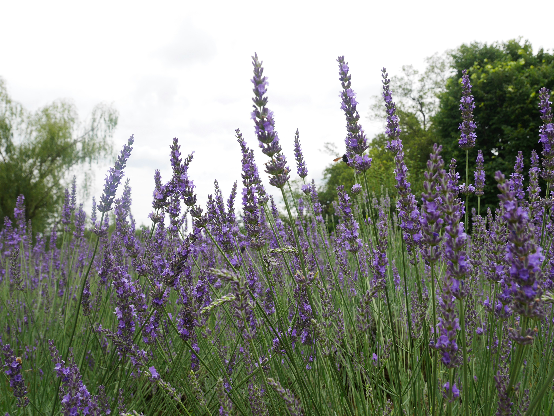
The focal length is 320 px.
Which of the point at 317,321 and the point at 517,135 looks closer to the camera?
the point at 317,321

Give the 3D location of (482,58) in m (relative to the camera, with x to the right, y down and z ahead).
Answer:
(8.68, -6.32, 13.53)

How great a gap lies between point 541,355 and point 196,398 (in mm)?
1803

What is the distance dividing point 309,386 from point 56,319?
276 cm

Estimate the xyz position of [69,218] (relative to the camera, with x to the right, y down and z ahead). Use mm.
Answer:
(-2381, 121, 3678)

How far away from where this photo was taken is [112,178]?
165 cm

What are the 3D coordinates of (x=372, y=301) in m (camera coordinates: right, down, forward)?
(0.62, 0.61, 2.07)

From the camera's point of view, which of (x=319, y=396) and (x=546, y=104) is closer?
(x=319, y=396)

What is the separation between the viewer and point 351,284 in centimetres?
274

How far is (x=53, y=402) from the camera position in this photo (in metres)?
2.20

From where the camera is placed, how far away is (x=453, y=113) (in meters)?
12.3

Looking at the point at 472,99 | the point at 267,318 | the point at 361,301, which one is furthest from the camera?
the point at 472,99

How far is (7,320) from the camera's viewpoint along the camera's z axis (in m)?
3.52

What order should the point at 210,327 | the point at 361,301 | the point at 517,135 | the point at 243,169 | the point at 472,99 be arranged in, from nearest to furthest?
the point at 361,301 < the point at 243,169 < the point at 472,99 < the point at 210,327 < the point at 517,135

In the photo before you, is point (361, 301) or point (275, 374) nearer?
point (361, 301)

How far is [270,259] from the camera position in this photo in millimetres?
1306

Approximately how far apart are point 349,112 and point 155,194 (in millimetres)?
1222

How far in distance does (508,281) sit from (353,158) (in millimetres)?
941

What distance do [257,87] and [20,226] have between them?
4.51 meters

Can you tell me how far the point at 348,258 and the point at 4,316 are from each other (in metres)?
4.17

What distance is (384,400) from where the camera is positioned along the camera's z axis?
4.63ft

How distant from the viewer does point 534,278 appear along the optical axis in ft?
2.49

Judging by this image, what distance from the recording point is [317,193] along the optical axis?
330cm
